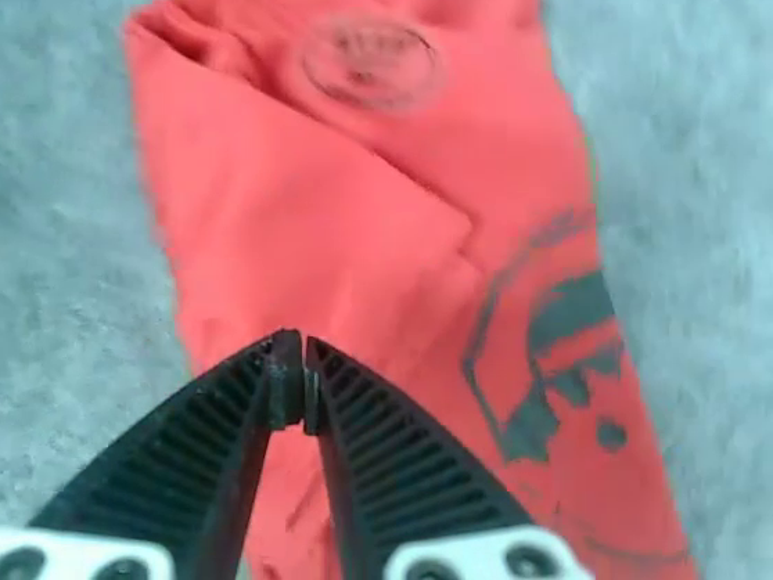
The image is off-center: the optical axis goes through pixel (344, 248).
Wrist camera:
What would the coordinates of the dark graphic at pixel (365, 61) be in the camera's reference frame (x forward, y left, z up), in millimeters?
166, -6, 50
